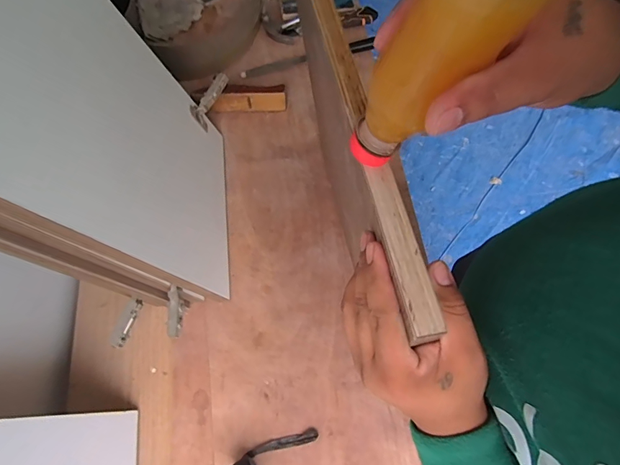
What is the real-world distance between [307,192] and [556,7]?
60.0 centimetres

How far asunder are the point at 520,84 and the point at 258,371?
0.569 meters

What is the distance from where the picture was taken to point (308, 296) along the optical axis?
69.8 cm

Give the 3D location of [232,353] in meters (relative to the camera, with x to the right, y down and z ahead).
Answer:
(-0.126, 0.196, 0.657)

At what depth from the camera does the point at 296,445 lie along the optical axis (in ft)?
1.985

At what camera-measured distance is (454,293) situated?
0.257 metres

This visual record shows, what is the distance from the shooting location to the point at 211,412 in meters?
0.626

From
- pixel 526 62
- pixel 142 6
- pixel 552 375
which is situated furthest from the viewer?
pixel 142 6

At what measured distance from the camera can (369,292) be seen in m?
0.259

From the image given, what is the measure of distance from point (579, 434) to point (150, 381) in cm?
60.5

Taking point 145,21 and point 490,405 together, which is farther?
point 145,21

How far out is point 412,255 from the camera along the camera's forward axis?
247 millimetres

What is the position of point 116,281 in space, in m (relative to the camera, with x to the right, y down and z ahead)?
(-0.248, 0.062, 0.518)

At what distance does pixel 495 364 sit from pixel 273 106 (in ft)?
2.247

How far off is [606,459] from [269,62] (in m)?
0.891

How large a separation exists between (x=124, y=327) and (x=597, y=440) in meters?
0.560

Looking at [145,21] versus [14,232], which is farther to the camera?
[145,21]

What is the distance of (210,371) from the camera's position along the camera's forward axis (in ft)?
2.129

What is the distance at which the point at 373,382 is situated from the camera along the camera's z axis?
10.38 inches

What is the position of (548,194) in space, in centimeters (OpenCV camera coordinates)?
(88.5, -14.1, 149.0)

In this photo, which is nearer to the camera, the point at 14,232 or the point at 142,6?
the point at 14,232

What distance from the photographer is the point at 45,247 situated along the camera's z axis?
0.421 m

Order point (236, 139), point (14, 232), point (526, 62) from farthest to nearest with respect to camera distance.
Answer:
point (236, 139), point (14, 232), point (526, 62)
